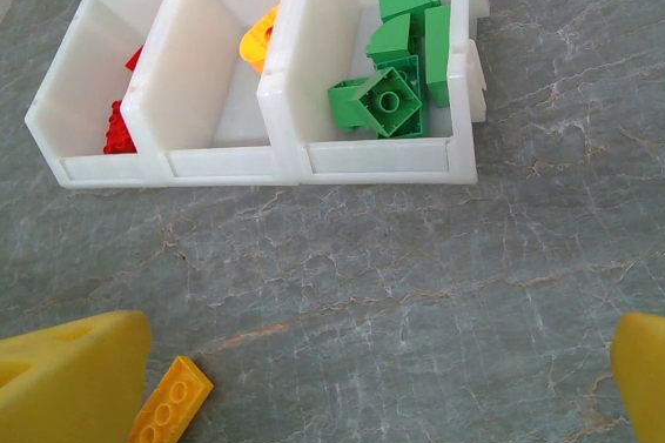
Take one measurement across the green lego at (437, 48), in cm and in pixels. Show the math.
Real size ~ 6.9 cm
Endpoints: (437, 7), (437, 103)
Apparent size = 103 - 7 = 96 px
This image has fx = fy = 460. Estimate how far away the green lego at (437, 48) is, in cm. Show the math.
Depth = focal length * real size / apparent size = 460 * 6.9 / 96 = 33.1 cm
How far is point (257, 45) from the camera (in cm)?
37.4
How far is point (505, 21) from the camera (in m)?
0.339
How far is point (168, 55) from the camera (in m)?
0.352
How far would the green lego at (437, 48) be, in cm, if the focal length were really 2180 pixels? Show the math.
Depth = focal length * real size / apparent size = 2180 * 6.9 / 96 = 156.7 cm
